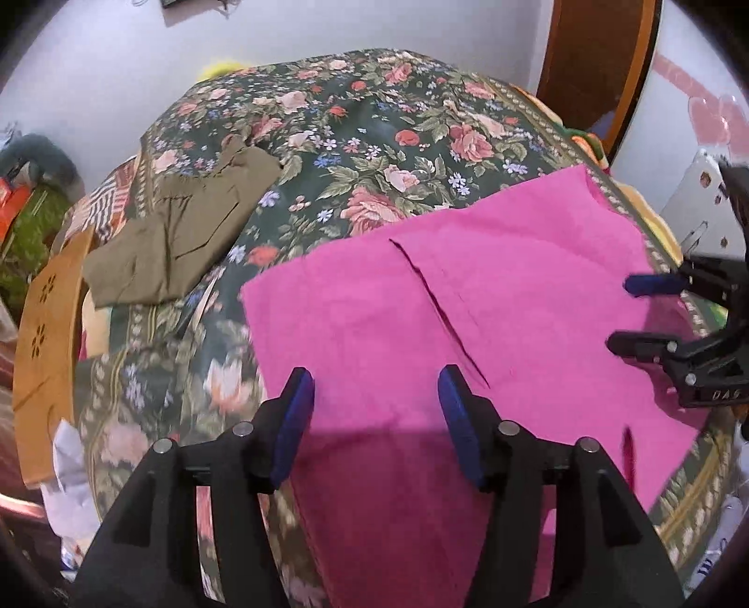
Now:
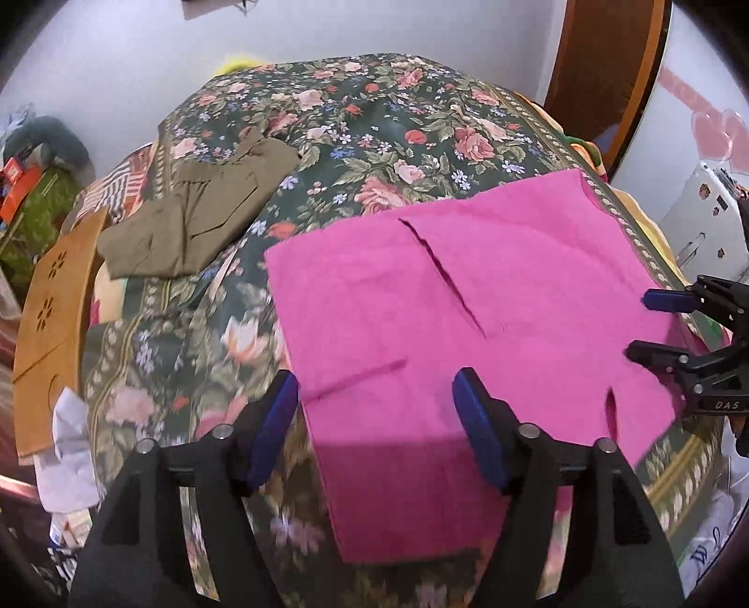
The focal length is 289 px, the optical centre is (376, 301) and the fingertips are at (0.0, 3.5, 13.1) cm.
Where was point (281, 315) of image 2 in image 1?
[262, 361]
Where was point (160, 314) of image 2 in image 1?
[146, 346]
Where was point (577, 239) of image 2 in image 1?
[583, 244]
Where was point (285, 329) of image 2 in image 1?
[267, 377]
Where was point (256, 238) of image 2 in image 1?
[235, 266]
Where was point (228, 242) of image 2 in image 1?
[212, 263]
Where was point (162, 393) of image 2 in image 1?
[155, 428]
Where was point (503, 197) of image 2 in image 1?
[505, 201]
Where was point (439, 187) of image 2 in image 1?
[436, 194]
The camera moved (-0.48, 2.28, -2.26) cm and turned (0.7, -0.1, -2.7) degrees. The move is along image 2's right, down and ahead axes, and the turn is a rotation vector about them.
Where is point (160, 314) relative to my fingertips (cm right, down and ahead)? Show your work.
Match in image 1: (146, 346)
Lens distortion: too large to triangulate
Depth by eye: about 24.2 cm
Right of the camera: about -22.8 cm
Down from the camera: about 1.4 cm
Offset = (right, down, depth) - fingertips = (-22.8, 1.4, 24.2) - (0.0, 3.5, 13.1) = (-22.8, -2.1, 11.1) cm
Would the fingertips close on that exact spot? no
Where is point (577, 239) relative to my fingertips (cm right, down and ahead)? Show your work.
Match in image 1: (583, 244)
Lens distortion: too large to triangulate
Depth by eye: about 21.2 cm
Right of the camera: about 18.4 cm
Down from the camera: about -5.6 cm
Offset = (right, down, depth) - fingertips = (18.4, -5.6, 21.2) - (0.0, 3.5, 13.1) = (18.4, -9.1, 8.1) cm
Would the fingertips close on that exact spot? no
